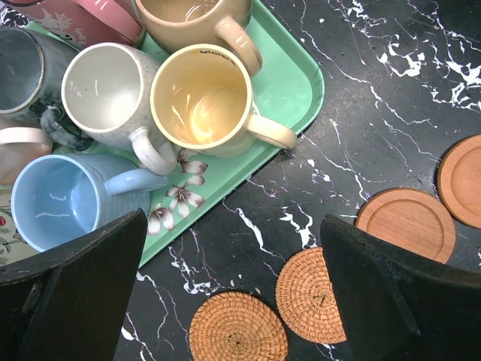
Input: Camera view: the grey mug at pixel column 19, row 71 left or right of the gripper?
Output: left
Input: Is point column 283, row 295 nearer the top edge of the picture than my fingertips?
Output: no
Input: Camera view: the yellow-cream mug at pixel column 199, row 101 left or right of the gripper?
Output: left
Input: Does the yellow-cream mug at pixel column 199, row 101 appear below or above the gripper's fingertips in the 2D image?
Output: above
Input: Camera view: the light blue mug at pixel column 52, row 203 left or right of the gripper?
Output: left
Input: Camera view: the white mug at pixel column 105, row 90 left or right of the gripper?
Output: left
